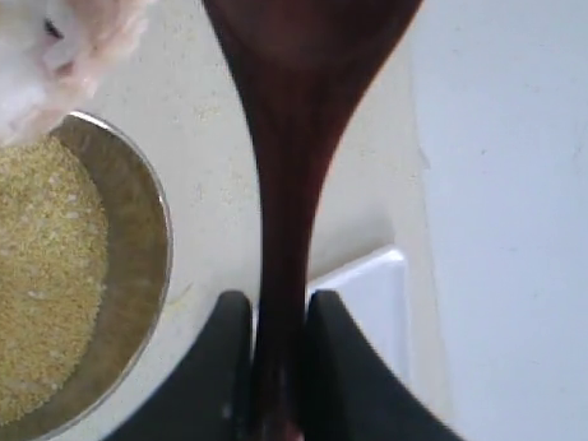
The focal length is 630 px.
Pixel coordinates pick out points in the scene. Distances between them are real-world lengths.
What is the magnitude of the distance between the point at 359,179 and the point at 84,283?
30.7 cm

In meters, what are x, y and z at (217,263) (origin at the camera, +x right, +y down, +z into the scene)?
(-0.052, 0.029, 0.427)

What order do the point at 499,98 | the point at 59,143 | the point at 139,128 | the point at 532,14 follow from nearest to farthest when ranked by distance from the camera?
the point at 59,143, the point at 139,128, the point at 532,14, the point at 499,98

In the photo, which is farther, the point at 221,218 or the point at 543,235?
the point at 543,235

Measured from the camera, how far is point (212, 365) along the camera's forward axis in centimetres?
9.0

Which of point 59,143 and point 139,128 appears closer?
point 59,143

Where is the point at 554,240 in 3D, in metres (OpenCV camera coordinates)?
(0.239, 0.017, 0.591)

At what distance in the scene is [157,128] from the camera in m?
0.369

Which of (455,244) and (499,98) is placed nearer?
(499,98)

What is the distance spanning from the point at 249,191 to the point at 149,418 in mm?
369

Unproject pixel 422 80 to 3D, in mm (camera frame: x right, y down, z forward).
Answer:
(126, -136, 607)

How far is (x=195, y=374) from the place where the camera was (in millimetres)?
88

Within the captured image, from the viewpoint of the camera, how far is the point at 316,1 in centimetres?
9.4

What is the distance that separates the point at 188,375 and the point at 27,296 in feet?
0.709

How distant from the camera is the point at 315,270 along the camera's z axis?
20.47 inches

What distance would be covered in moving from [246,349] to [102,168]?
0.722ft

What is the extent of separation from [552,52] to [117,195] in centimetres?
39.4

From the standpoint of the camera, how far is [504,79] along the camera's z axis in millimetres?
557

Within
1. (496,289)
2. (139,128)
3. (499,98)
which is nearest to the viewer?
(139,128)

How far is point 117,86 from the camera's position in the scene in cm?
34.1

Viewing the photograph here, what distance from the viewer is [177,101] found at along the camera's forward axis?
379 mm

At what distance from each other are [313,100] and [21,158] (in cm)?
20.7

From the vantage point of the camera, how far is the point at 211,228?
16.43 inches
